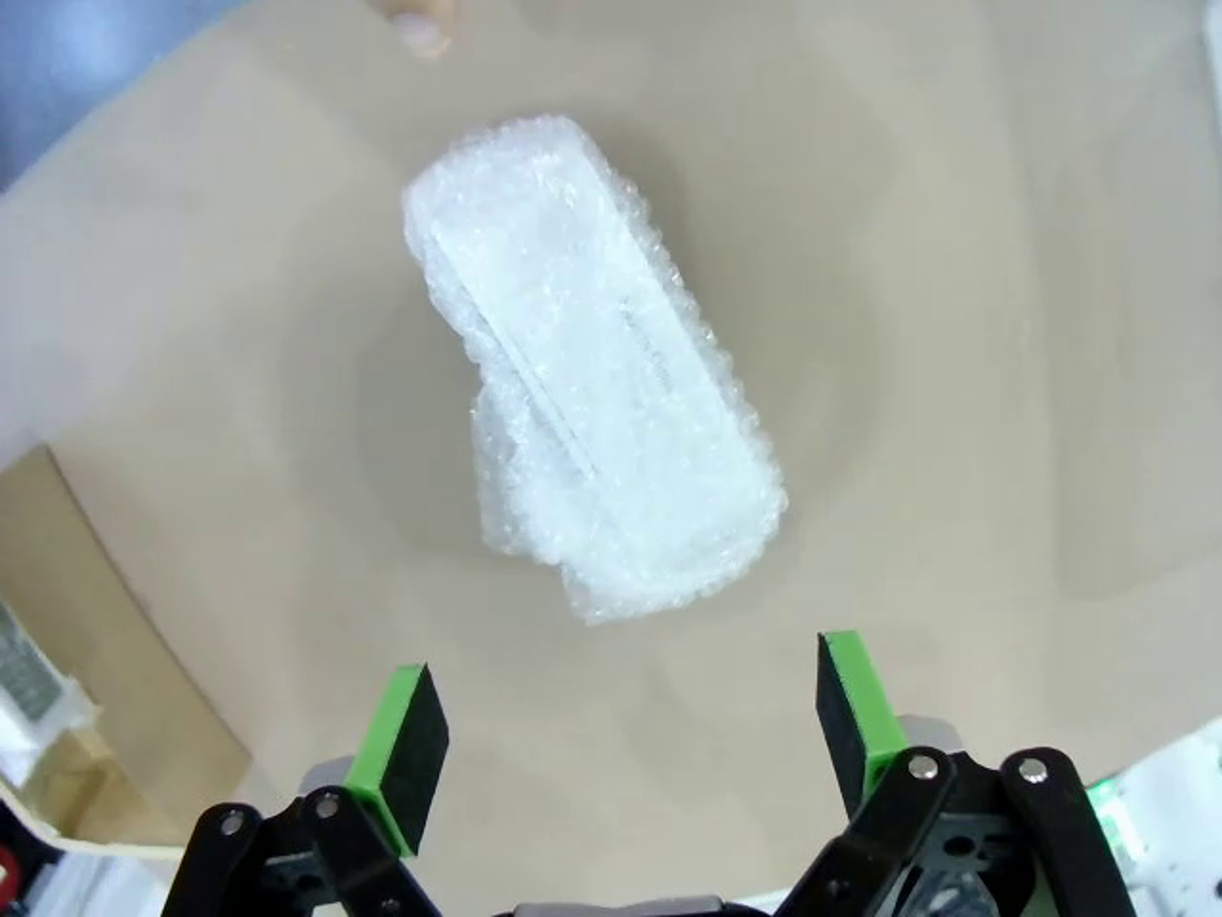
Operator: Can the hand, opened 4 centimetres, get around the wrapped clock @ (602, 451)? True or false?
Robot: false
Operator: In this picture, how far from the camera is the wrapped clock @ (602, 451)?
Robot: about 7.7 inches
